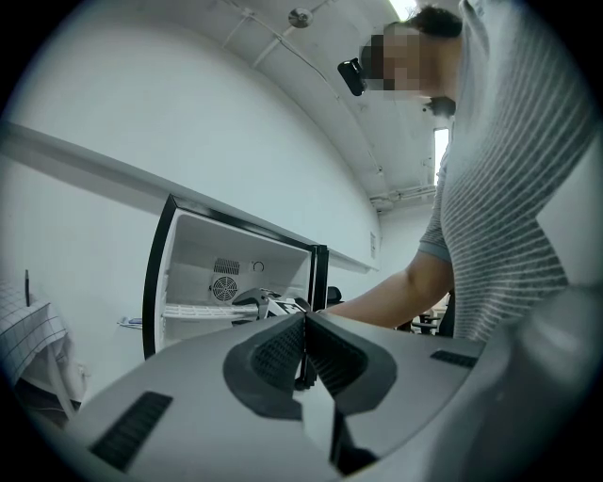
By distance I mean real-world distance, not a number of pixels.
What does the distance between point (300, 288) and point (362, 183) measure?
2.804m

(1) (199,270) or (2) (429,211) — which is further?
(2) (429,211)

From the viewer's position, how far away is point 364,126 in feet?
5.521

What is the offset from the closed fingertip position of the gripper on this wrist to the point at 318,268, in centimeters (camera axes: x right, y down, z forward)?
(4.6, 3.6, 33.1)

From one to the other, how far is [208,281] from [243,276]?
122 millimetres

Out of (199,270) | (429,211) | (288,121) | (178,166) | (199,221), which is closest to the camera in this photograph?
(199,221)

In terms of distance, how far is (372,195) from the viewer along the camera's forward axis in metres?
2.893

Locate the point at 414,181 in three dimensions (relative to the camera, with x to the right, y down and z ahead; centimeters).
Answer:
(233.5, -123.2, 239.8)

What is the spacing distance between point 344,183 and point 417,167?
1607mm

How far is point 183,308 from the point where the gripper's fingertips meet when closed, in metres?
0.328

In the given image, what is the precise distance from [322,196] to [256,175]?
820 mm

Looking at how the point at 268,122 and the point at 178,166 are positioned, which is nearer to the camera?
the point at 178,166

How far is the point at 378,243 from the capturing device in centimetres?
315.7

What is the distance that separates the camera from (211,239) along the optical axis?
34.0cm

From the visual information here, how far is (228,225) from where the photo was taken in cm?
27.4

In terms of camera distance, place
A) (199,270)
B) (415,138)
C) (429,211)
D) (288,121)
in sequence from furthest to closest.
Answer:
(429,211)
(415,138)
(288,121)
(199,270)

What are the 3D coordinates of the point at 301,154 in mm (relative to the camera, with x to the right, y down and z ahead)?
(2, -883, 1344)

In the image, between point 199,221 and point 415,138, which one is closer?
point 199,221

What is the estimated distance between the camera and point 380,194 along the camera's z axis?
2823 mm

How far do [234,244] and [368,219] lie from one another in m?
2.882

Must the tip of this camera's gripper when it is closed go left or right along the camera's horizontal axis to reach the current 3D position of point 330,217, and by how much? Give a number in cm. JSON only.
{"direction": "right", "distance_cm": 32.1}

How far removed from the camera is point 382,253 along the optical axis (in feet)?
10.613

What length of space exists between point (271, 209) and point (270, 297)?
0.851 m

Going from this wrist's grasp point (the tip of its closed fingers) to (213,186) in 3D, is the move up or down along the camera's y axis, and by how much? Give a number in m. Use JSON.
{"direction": "up", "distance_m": 0.362}

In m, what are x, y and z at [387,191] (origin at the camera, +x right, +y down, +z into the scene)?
(1.789, -1.017, 2.631)

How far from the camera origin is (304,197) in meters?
1.317

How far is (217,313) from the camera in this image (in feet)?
0.926
